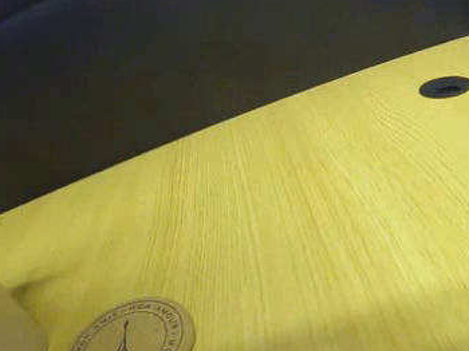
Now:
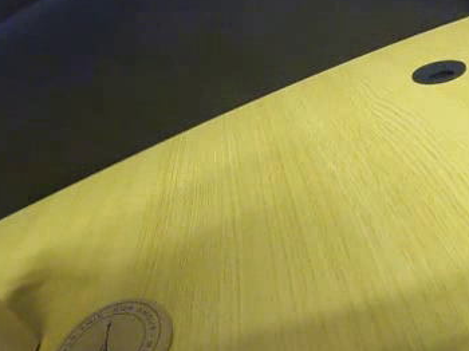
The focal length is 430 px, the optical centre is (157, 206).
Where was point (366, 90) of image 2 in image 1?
[374, 101]
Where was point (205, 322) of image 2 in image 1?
[228, 320]
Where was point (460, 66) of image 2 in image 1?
[465, 82]
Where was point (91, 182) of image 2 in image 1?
[93, 181]
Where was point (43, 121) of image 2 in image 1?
[49, 117]
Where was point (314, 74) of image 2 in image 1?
[321, 83]
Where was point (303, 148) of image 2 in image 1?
[315, 154]
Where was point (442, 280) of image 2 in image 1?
[462, 281]
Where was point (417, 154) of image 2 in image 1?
[429, 163]
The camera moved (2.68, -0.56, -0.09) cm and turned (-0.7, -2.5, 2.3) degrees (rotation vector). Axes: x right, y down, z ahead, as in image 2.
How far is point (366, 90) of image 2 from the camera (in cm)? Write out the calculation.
In image 1: (374, 101)
Lens distortion: too large to triangulate
Depth by eye ≈ 37.8 cm
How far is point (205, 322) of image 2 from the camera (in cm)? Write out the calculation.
In image 1: (228, 320)
Lens distortion: too large to triangulate
Depth by eye ≈ 23.8 cm
